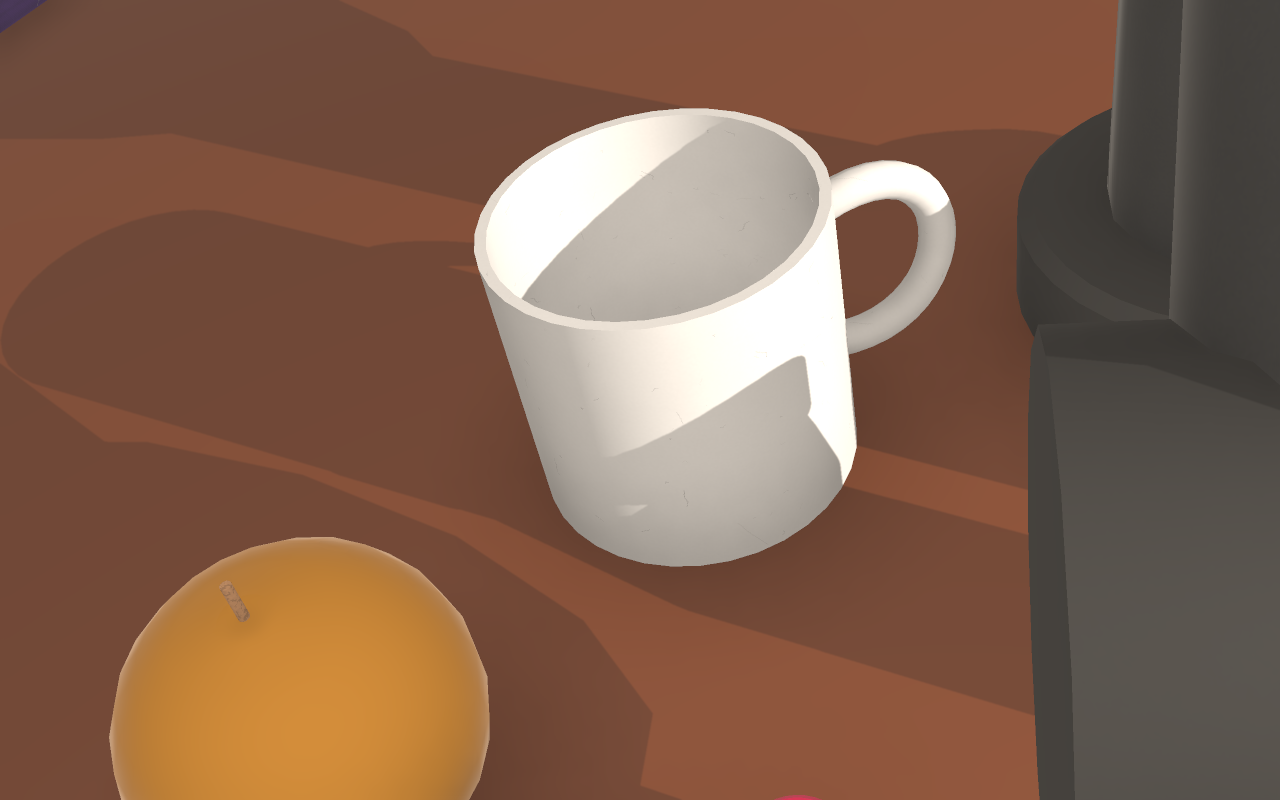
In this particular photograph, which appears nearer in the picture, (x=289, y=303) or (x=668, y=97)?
(x=289, y=303)

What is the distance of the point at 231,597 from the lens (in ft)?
0.921

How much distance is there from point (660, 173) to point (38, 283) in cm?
26.6

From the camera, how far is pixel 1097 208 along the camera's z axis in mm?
394

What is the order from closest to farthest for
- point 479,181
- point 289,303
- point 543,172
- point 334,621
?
1. point 334,621
2. point 543,172
3. point 289,303
4. point 479,181

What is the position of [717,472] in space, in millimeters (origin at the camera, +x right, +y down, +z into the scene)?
(19, 18, 349)

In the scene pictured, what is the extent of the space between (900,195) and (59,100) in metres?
0.426

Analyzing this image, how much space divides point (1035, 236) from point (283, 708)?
23.8 cm

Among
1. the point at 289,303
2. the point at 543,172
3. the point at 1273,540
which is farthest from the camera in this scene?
the point at 289,303

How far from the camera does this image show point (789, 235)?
0.384m

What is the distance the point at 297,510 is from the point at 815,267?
6.92 inches

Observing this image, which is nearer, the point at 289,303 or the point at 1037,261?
the point at 1037,261

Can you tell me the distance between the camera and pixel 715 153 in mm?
381

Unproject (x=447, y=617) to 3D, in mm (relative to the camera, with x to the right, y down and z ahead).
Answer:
(-42, 47, 306)

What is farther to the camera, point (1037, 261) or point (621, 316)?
point (621, 316)

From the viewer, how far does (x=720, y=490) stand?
353mm

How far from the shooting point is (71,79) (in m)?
0.640

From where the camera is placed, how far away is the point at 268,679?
27.7 cm

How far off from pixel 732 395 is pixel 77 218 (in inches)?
13.15

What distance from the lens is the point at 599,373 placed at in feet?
1.077

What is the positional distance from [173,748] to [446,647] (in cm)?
5.7

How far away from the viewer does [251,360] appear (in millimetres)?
469

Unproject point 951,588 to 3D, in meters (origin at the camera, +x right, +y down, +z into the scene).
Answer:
(0.078, 0.047, 0.353)
